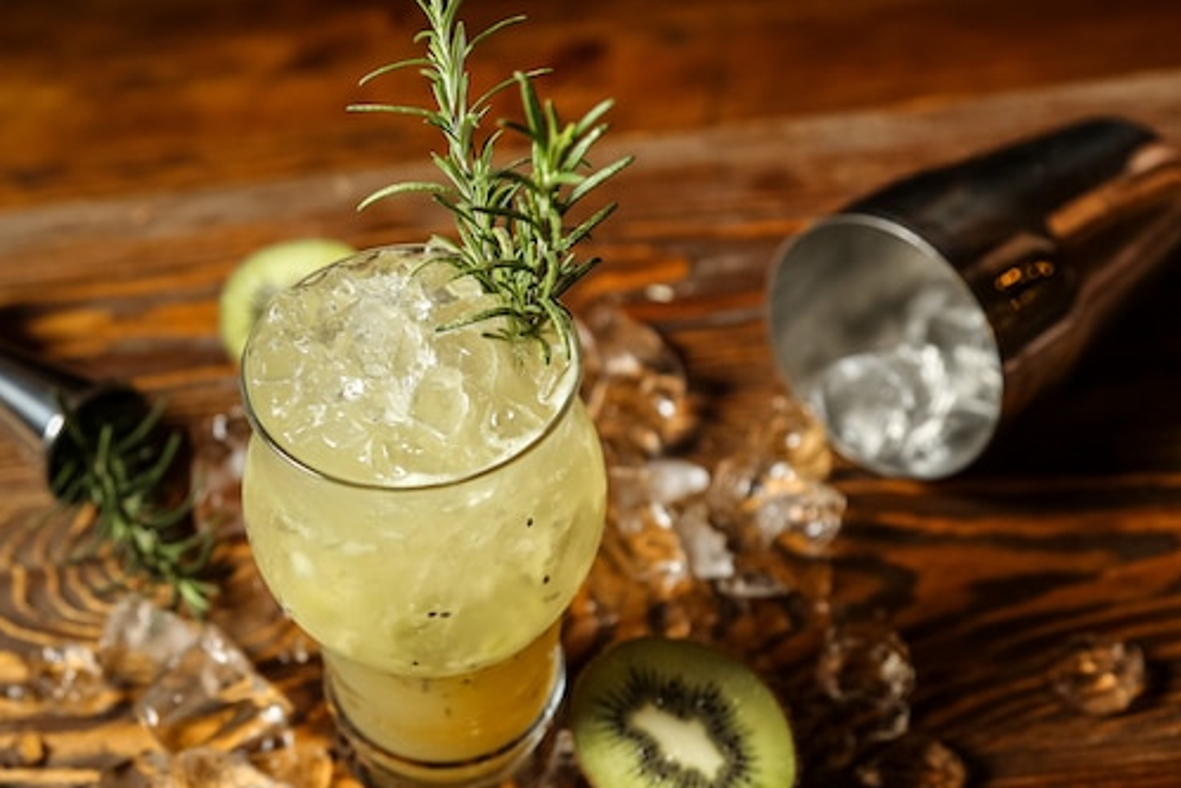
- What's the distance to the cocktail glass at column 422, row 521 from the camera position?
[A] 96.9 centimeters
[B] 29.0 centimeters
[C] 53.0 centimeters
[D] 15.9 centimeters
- C
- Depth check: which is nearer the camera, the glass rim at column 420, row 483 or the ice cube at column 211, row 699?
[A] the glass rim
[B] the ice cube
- A
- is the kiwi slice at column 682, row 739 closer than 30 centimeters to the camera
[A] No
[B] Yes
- A
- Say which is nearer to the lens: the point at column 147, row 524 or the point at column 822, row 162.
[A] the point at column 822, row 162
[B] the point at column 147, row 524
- B
